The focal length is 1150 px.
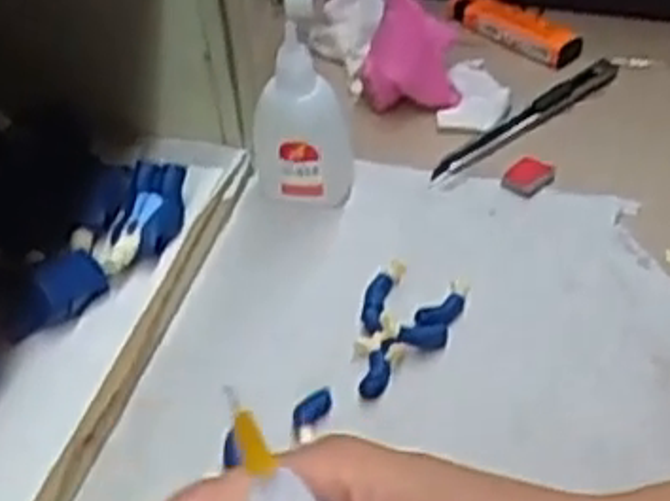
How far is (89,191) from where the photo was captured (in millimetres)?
512

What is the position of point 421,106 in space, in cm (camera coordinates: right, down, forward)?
(4.4, -7.3, 59.1)

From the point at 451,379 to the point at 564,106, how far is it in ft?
0.635

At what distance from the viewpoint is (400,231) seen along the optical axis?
1.693 feet

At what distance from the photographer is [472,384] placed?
0.454 m

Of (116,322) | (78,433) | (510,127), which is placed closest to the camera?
(78,433)

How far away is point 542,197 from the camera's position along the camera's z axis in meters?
0.533

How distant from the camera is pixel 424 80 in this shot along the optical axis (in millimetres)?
593

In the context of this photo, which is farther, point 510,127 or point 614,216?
point 510,127

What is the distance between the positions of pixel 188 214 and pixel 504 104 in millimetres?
178

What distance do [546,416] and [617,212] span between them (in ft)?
0.403

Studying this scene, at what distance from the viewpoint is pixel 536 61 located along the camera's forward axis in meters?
0.616

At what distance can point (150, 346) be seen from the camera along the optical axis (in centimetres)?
46.5

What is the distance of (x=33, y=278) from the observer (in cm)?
47.6

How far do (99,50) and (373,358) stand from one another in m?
0.227

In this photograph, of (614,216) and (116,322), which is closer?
(116,322)

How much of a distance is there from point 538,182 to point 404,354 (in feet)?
0.413

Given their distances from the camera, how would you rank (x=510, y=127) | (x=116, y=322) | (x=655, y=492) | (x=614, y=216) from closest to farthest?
(x=655, y=492), (x=116, y=322), (x=614, y=216), (x=510, y=127)

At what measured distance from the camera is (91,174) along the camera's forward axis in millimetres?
521

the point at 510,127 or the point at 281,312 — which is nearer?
the point at 281,312

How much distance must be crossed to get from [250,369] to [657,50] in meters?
0.300

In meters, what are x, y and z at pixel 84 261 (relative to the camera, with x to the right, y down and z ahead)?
(-0.102, 0.005, 0.480)

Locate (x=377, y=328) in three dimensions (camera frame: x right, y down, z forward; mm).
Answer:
(17, 32, 468)
